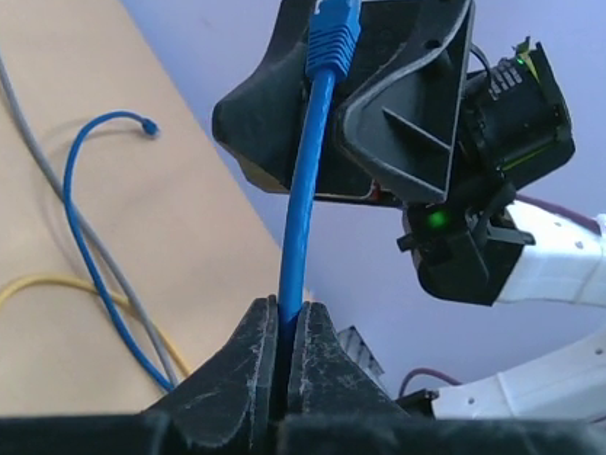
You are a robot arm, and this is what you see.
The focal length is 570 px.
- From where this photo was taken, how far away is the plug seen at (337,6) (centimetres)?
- About 16.9 cm.
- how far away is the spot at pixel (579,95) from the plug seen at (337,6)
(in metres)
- Estimated: 0.648 m.
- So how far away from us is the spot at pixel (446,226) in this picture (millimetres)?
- Looks like 355 mm.
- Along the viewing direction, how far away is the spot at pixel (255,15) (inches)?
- I'd say 30.1 in.
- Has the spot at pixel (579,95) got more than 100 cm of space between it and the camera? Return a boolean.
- False
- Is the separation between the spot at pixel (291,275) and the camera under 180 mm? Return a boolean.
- True
